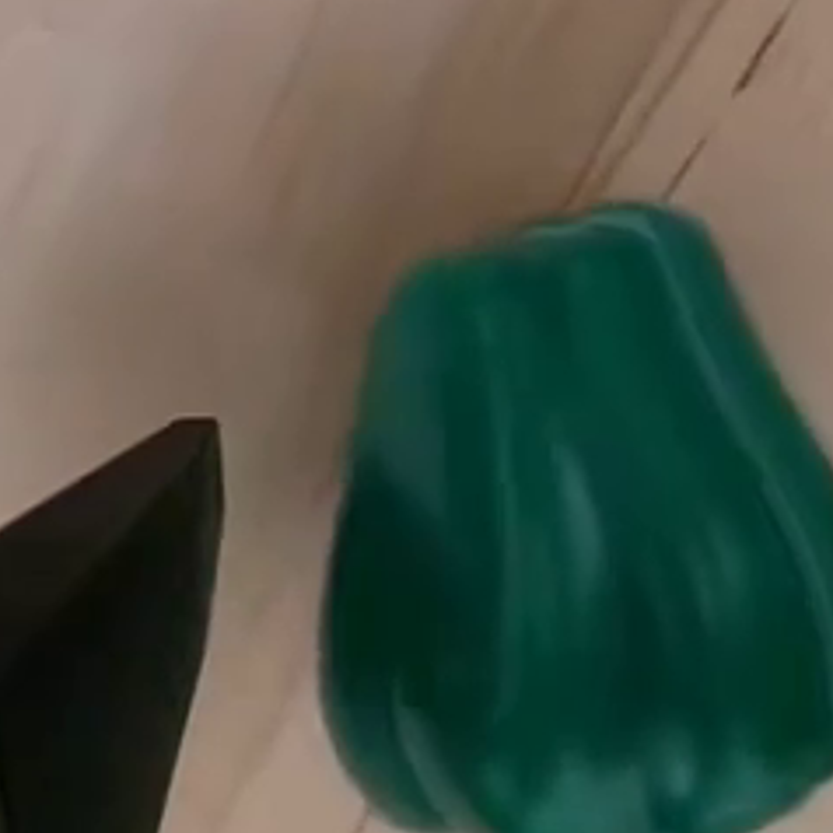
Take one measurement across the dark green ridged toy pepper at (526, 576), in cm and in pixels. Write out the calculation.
True size: about 5.0 cm
Opposite edges: (323, 679), (811, 434)
Size in pixels = sqrt((811 - 323)^2 + (679 - 434)^2) = 546 px
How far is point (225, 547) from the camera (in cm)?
12.8
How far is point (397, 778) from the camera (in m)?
0.104
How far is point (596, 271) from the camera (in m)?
0.101
